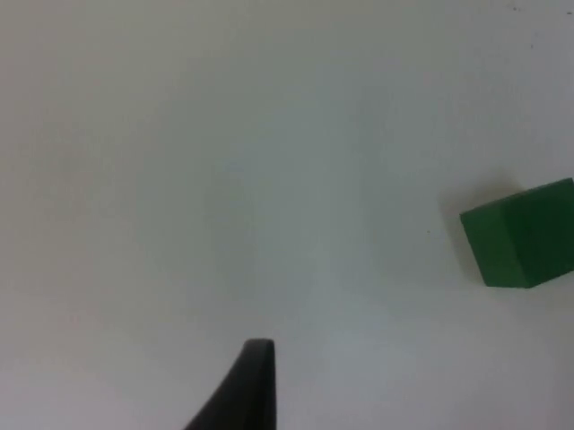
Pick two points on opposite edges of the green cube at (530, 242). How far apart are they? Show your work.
Real span ≈ 5.2 cm
Endpoints: (514, 194), (544, 282)
Span in the image = √((544 − 514)² + (282 − 194)²) = 93 px
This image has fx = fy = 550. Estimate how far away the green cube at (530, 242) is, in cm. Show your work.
Distance from the camera = focal length × real span ÷ span in the image = 550 × 5.2 ÷ 93 = 30.8 cm
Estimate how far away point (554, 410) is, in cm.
34.9
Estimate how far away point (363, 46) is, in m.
0.357
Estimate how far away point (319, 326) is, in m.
0.332
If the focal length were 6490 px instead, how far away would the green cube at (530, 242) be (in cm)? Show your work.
Distance from the camera = focal length × real span ÷ span in the image = 6490 × 5.2 ÷ 93 = 362.9 cm
